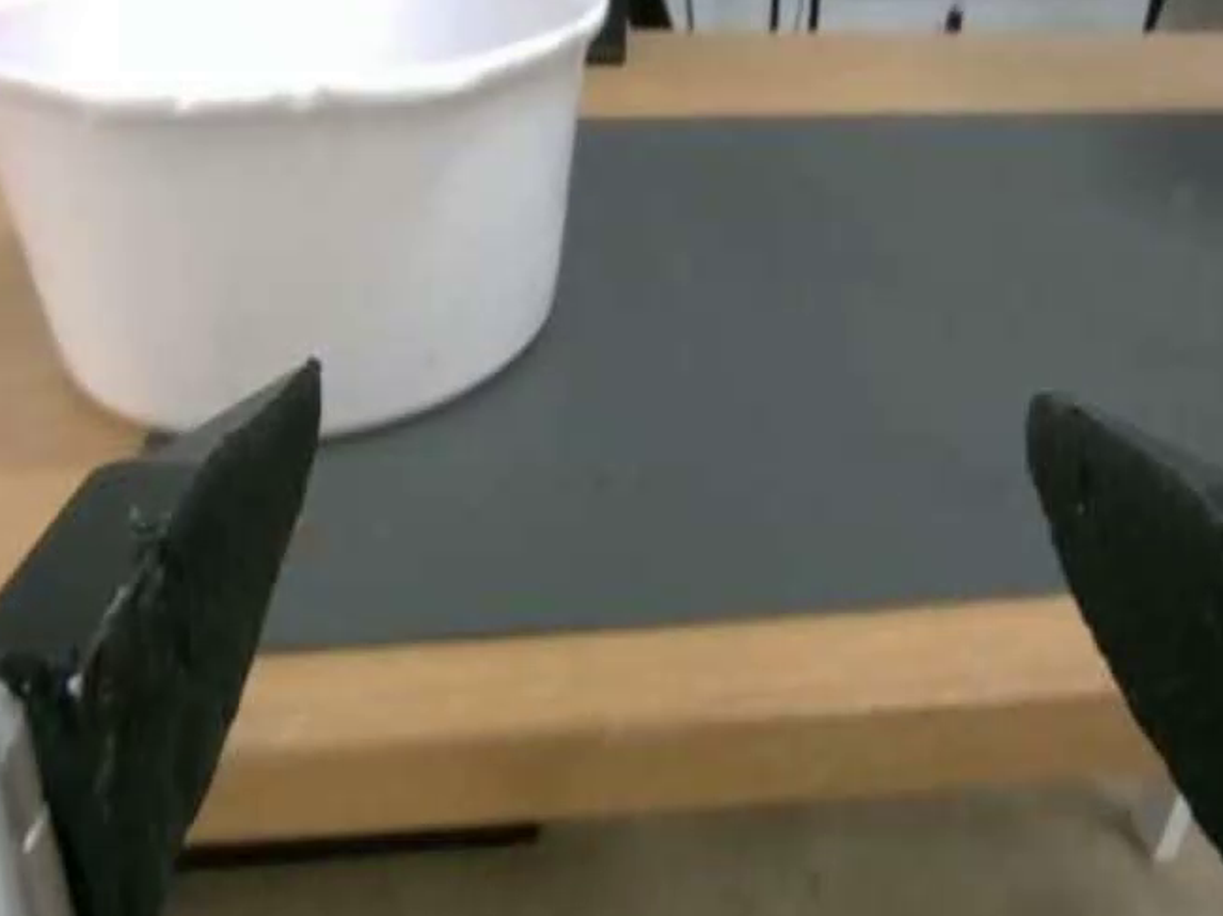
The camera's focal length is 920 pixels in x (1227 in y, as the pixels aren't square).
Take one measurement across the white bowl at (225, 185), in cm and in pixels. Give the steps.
Real size ≈ 18.3 cm
Edges: (3, 181), (568, 192)
Size in the image = √((568 - 3)² + (192 - 181)²) = 565 px
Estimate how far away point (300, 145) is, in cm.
25.8
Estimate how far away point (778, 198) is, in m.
0.484
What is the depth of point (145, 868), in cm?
8.8
